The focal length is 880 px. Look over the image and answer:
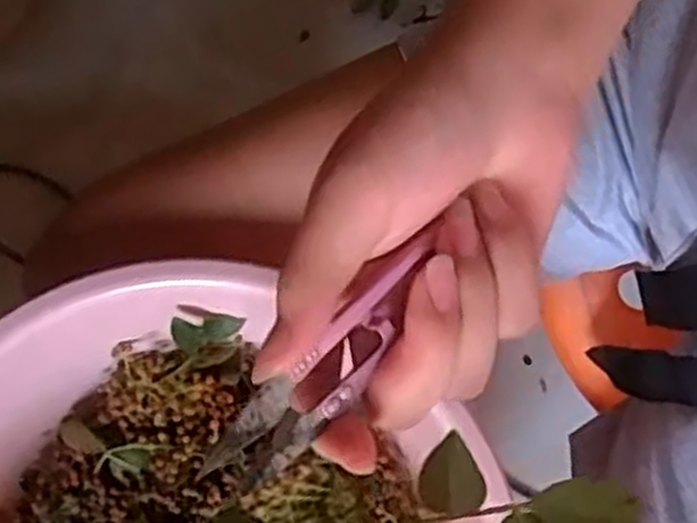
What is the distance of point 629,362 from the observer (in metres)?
0.518

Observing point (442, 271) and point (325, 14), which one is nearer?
point (442, 271)

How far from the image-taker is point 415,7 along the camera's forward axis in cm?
110.6

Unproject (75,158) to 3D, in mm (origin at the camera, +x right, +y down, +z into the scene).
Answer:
(-324, -122, 1046)

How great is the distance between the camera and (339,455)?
0.787 feet

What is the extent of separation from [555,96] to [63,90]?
86.5cm

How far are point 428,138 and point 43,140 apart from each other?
0.874 metres

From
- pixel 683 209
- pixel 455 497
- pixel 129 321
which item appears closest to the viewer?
pixel 455 497

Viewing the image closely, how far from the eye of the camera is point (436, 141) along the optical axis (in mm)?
246

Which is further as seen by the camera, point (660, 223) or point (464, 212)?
point (660, 223)

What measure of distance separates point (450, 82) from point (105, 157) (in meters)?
0.871

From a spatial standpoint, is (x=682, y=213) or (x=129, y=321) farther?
(x=129, y=321)

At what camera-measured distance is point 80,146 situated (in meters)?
1.044

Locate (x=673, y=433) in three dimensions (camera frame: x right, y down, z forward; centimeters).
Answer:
(17.6, 9.3, 47.8)

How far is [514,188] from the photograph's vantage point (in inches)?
10.56

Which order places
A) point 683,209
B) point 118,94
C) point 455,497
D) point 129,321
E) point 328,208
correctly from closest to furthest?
point 328,208 → point 455,497 → point 683,209 → point 129,321 → point 118,94

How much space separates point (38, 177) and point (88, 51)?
159 mm

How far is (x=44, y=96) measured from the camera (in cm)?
101.8

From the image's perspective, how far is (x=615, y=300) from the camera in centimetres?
58.4

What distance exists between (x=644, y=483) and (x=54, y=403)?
13.25 inches

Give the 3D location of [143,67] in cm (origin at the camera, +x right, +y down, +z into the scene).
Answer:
(-24.5, -23.2, 105.4)

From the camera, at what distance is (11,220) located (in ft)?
3.294

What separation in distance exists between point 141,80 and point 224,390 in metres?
0.640
